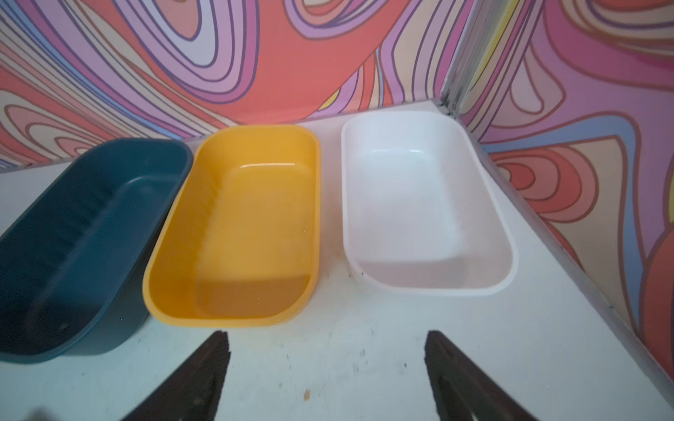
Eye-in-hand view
Operator: The white container seen at [429, 240] doesn't move. Which way, right or left, does the yellow-orange container seen at [232, 269] need to travel in the image to reach it?
Robot: Right.
Operator: Would going 50 centimetres forward take the gripper's fingertips beyond the white container seen at [429, 240]? Reply YES or NO.
Robot: YES.
